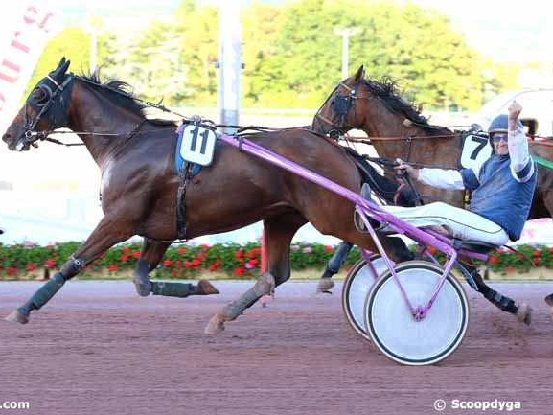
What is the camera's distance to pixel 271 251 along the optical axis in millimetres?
13727

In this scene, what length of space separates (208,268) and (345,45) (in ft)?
178

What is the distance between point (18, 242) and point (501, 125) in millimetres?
9747

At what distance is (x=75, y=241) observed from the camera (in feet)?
68.5

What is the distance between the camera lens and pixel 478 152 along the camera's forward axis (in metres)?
15.1

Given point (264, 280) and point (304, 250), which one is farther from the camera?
point (304, 250)

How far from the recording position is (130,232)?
12.8m

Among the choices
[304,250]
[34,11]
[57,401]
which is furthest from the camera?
[34,11]

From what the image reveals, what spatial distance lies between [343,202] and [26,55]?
46.8ft

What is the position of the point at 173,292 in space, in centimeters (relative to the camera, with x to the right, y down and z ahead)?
(-71, 59, 1342)

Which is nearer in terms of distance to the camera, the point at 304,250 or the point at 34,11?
the point at 304,250

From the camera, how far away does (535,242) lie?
70.4 feet

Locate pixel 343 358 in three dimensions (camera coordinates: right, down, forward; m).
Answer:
(0.42, 0.96, 12.20)

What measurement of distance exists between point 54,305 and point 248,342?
3.71m

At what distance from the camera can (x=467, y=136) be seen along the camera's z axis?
15351mm

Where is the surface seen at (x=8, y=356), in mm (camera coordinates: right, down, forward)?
(-1682, 931, 12062)

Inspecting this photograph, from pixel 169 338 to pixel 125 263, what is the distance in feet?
21.8

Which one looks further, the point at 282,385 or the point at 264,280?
the point at 264,280

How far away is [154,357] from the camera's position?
1212 centimetres

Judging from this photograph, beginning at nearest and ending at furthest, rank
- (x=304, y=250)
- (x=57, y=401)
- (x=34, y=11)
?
1. (x=57, y=401)
2. (x=304, y=250)
3. (x=34, y=11)

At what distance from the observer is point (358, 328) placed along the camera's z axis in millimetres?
13159

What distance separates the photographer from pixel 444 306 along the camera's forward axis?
11.5 metres

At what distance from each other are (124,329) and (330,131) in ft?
10.6
